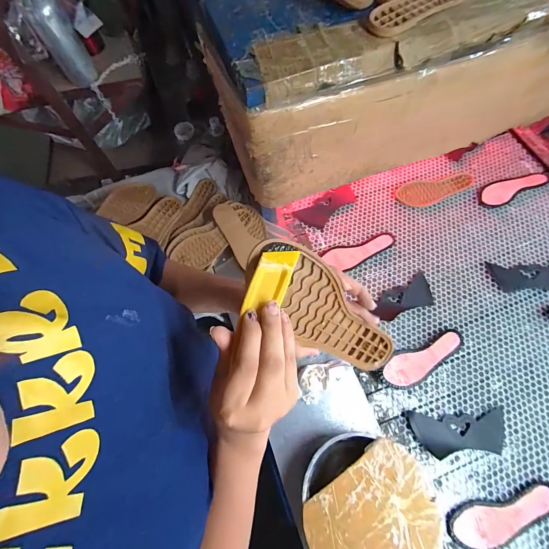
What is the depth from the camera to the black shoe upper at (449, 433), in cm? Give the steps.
Edge pixels: (407, 425), (504, 422)
Real span across the view: about 21.8 cm
Apparent span = sqrt((504 - 407)^2 + (425 - 422)^2) = 97 px
Focal length: about 270 px
Depth = focal length * real span / apparent span = 270 * 21.8 / 97 = 60.7 cm
